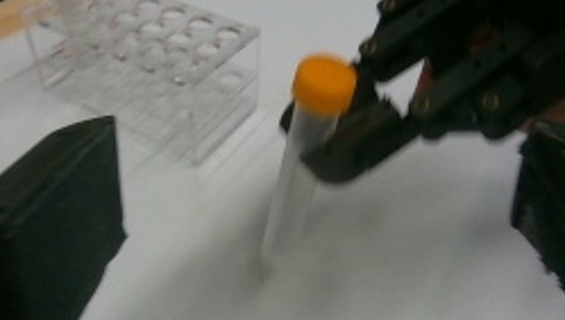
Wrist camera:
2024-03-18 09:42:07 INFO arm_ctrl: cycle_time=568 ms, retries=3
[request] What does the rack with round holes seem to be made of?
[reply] Clear plastic
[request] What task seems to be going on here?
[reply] A robot gripper is handling a capped tube, perhaps to move it to or from a rack.
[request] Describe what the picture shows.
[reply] A black mechanical gripper holds a translucent tube with an orange cap over a white surface, with a clear holed rack behind it and dark gripper fingers at the left and right edges.
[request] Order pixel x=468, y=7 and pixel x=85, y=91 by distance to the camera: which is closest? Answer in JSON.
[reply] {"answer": "pixel x=468, y=7"}
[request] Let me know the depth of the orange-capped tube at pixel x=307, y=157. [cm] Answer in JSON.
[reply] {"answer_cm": 18.5}
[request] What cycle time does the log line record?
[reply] 568 ms
